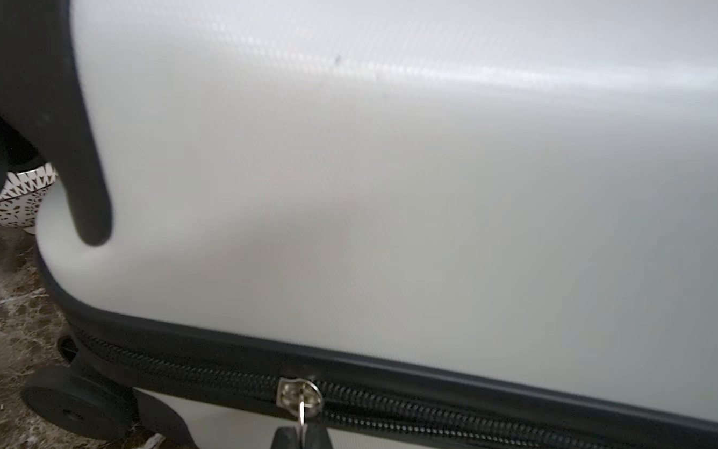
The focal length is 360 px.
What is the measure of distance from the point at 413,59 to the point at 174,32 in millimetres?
41

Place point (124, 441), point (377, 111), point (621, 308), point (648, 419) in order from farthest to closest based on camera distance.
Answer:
1. point (124, 441)
2. point (648, 419)
3. point (621, 308)
4. point (377, 111)

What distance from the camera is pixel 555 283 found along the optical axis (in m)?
0.081

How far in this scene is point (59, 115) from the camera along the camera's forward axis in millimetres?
68

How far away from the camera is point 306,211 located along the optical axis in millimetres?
72

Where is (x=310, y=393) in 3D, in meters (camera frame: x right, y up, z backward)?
(-0.014, -0.045, -0.101)

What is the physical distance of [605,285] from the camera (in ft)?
0.265

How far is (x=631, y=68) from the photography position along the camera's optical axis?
6.5 centimetres

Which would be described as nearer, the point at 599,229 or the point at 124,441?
the point at 599,229

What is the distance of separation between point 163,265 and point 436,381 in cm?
7.7

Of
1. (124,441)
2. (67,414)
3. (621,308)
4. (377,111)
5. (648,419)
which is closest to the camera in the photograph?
(377,111)

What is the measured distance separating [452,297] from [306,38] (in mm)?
58

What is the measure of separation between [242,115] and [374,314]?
0.172 feet

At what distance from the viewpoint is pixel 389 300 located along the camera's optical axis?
0.279 feet

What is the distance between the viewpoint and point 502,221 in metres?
0.073

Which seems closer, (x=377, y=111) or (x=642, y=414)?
(x=377, y=111)

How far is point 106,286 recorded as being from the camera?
95 mm

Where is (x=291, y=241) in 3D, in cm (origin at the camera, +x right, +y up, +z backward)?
(-1.5, -0.4, -7.6)

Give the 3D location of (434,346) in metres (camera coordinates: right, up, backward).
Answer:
(0.018, -0.029, -0.095)

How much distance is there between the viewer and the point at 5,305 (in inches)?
9.37

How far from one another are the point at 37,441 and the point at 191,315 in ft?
0.627

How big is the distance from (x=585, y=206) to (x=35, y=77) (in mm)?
109

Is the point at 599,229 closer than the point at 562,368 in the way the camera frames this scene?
Yes
